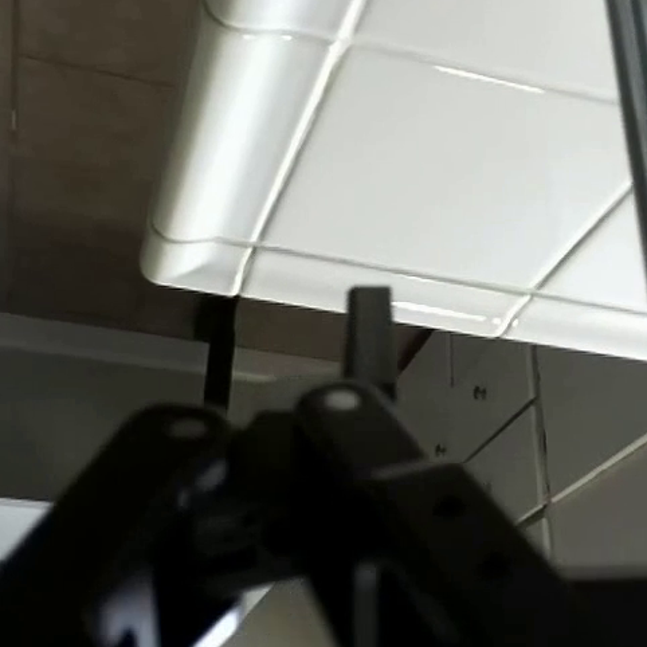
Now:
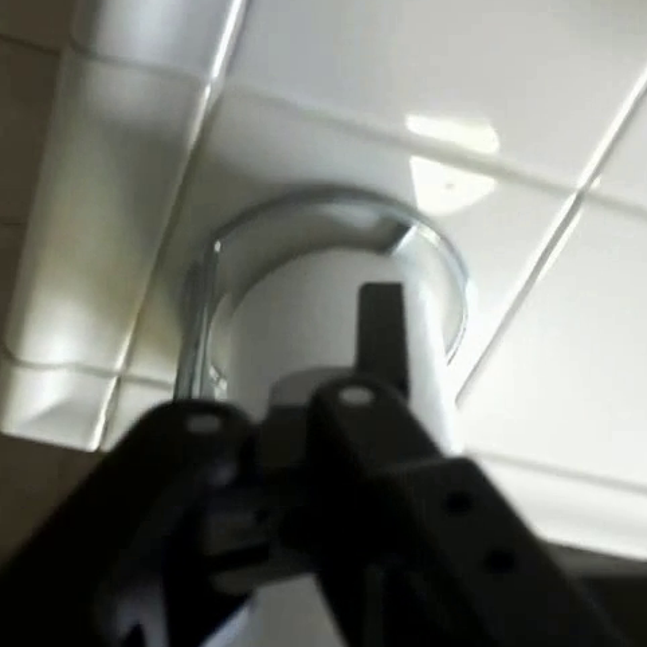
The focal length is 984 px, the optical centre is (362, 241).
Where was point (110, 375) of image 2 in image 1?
[246, 245]
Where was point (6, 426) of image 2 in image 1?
[158, 280]
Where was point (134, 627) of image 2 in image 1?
on the gripper
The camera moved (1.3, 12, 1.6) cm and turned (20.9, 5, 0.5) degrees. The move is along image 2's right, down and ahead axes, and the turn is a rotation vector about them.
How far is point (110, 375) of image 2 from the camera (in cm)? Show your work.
Match in image 1: (246, 245)
Lens distortion: small
With the camera's turn undone = (246, 245) rotated by (-20.9, -5, -0.5) degrees = (147, 626)
Shift in y = 626 - 375 = 251 px
Pixels from centre = 626 - 241 = 385 px
Depth = (focal length · move down - pixels from centre · move ahead) / shift = (984 · 12 - 385 · 1.6) / 251 = (11808 - 616) / 251 = 11192 / 251 = 44.6 cm
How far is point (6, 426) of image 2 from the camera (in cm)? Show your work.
Match in image 1: (158, 280)
Lens distortion: small
With the camera's turn undone = (158, 280) rotated by (-20.9, -5, -0.5) degrees = (45, 671)
Shift in y = 671 - 426 = 245 px
Pixels from centre = 671 - 241 = 430 px
Depth = (focal length · move down - pixels from centre · move ahead) / shift = (984 · 12 - 430 · 1.6) / 245 = (11808 - 688) / 245 = 11120 / 245 = 45.4 cm
